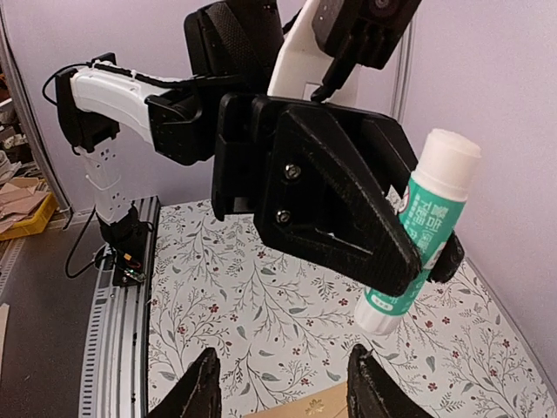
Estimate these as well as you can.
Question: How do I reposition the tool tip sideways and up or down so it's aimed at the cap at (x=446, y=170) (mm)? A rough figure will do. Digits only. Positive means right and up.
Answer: [43, 66]

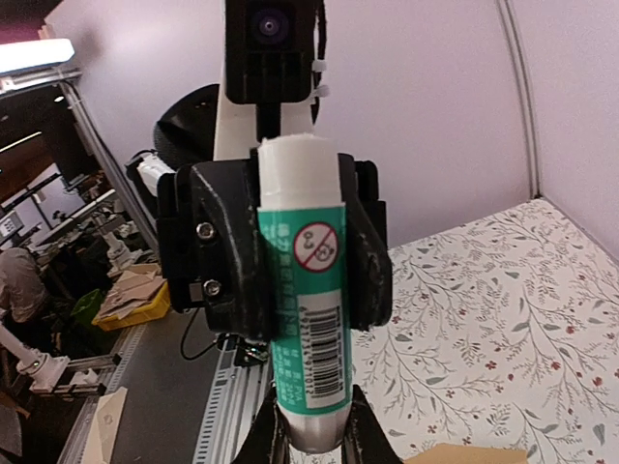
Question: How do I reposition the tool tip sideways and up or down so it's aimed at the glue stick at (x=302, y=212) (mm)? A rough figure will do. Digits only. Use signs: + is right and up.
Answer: [-3, 63]

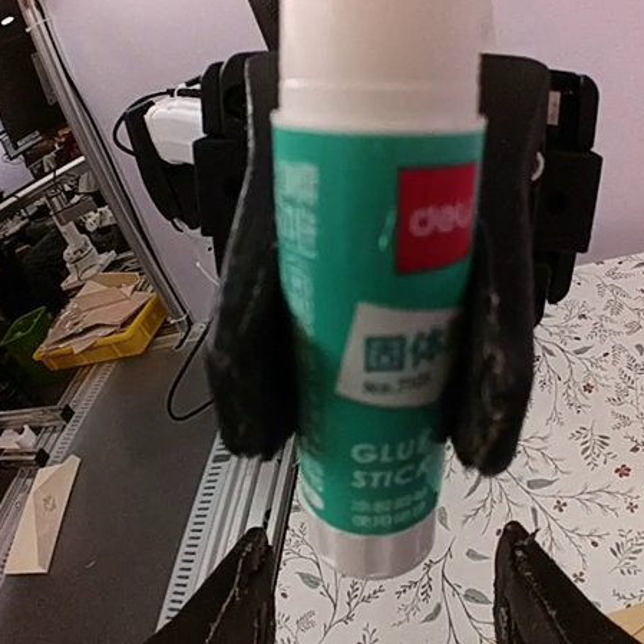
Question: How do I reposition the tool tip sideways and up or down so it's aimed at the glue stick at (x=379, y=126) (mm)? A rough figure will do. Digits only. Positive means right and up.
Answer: [-1, 84]

